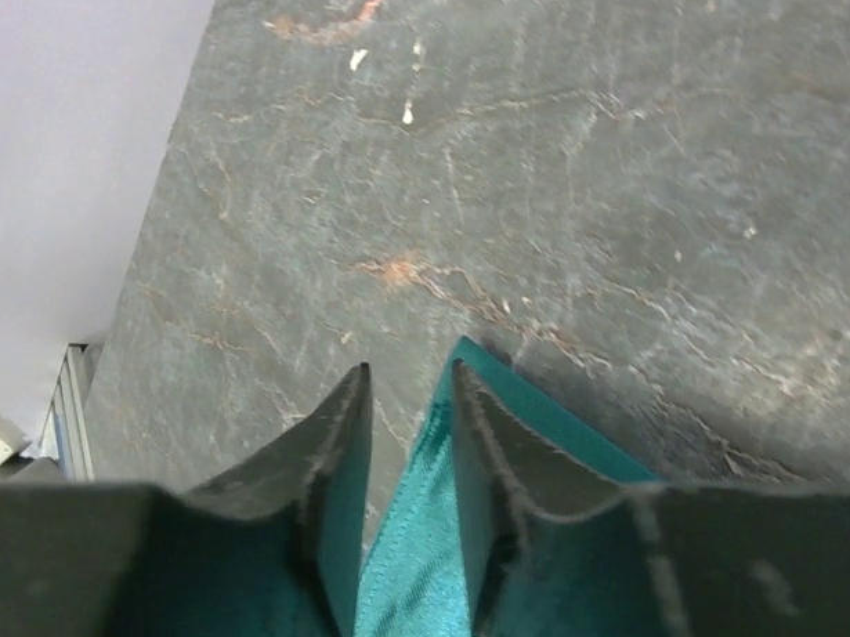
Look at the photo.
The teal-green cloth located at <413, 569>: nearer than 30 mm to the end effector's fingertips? No
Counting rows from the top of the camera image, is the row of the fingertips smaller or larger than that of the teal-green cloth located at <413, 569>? Smaller
